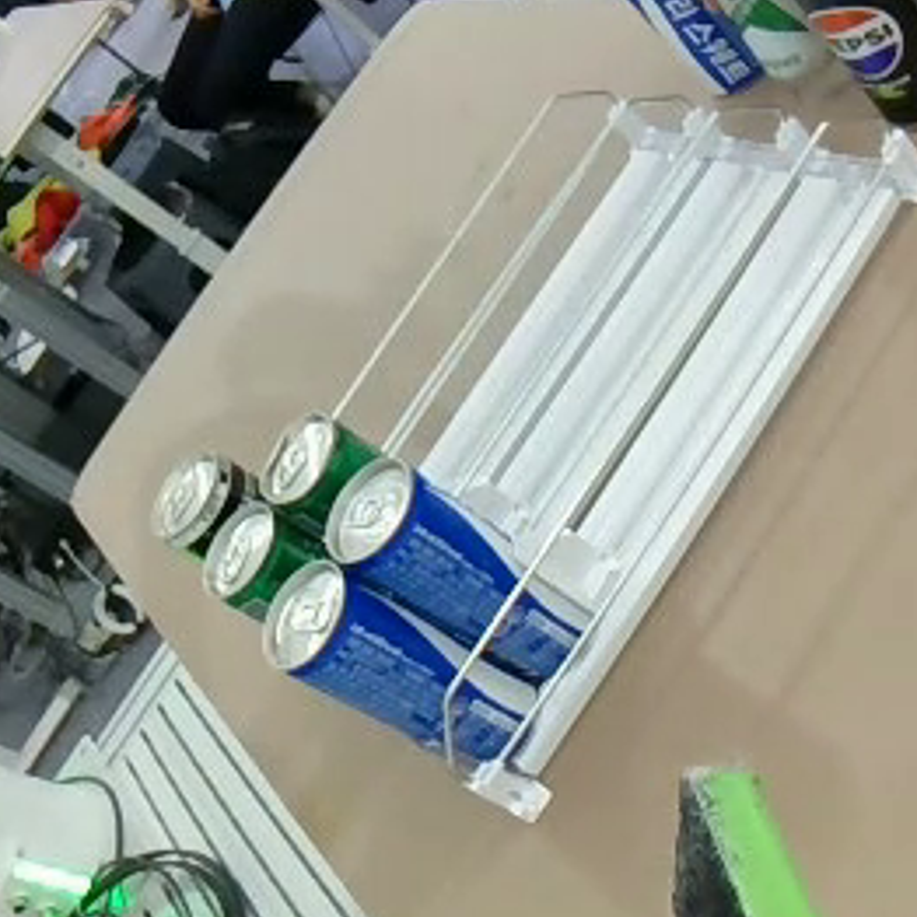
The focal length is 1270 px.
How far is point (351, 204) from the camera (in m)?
1.049
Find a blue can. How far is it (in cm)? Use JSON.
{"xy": [334, 635], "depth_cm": 52.9}
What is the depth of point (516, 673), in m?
0.596
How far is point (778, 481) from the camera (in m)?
0.580
